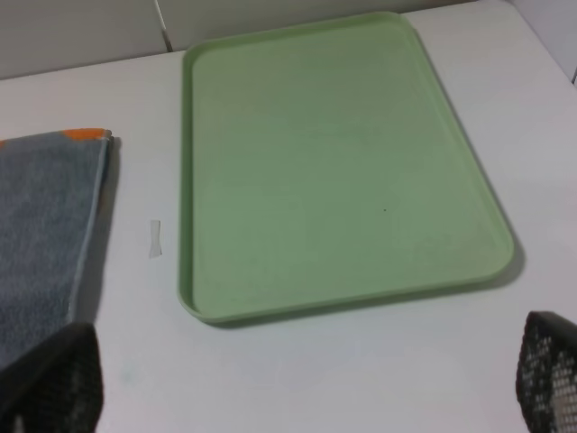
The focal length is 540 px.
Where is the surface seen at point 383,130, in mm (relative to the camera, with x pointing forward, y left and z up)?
(521, -92, 86)

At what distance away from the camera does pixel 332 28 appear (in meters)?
0.63

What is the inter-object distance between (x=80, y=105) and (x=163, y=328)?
309 millimetres

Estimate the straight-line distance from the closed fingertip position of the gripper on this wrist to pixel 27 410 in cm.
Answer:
5.6

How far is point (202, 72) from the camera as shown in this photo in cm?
61.3

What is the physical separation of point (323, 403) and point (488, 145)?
276 mm

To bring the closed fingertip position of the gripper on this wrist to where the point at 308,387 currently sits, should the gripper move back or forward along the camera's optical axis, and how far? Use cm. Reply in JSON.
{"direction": "forward", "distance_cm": 25.6}

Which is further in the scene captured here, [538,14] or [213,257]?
[538,14]

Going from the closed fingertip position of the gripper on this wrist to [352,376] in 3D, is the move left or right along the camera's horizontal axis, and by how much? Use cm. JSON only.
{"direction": "right", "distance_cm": 4.1}

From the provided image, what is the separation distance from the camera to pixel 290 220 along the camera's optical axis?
46.7 centimetres

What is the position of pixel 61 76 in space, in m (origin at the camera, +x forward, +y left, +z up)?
(0.643, 0.264, 0.168)

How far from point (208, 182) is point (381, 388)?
24.5cm

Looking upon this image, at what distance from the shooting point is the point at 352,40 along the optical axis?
61.6cm

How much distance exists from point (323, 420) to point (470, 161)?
0.26m

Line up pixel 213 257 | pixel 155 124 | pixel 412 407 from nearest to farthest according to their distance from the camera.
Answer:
pixel 412 407 → pixel 213 257 → pixel 155 124

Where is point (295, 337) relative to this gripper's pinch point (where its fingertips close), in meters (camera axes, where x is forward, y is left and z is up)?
(0.280, -0.001, -0.056)

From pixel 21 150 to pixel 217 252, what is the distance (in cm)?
24.2

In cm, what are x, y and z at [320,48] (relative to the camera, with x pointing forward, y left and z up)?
(61.4, -3.7, 19.3)

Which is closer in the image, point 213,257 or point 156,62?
point 213,257

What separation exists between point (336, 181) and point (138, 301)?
198mm

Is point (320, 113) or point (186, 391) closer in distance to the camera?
point (186, 391)

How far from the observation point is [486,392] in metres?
0.36

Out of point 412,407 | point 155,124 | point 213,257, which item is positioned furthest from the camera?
point 155,124

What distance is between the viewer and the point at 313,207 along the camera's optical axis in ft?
1.55

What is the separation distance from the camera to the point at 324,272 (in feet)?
1.41

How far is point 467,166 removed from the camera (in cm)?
47.8

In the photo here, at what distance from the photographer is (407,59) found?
583mm
